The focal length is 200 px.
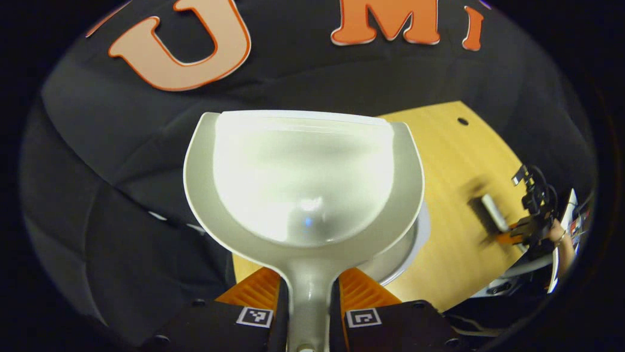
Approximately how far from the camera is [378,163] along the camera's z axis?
17.3 centimetres

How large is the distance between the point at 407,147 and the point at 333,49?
12.14 inches

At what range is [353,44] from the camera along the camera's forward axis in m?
0.307

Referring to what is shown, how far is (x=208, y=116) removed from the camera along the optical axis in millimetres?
150

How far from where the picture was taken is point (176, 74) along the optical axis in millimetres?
256

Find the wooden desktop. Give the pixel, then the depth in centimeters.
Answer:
(455, 201), 37.6 centimeters

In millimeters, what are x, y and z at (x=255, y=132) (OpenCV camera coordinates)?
(-52, -46, 163)

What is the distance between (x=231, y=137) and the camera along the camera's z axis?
16.2 cm

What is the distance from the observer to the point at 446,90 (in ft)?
1.513

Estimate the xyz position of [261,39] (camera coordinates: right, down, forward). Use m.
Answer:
(-0.093, -0.292, 0.259)

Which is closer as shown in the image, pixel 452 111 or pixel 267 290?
pixel 267 290

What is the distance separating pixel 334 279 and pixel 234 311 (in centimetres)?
6.5

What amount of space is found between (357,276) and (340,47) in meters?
0.431

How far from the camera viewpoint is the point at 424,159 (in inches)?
18.33

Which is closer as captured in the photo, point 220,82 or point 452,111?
point 220,82

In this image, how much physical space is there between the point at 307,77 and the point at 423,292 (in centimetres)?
57.5

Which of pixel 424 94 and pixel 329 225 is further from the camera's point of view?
pixel 424 94

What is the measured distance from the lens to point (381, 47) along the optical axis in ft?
1.045
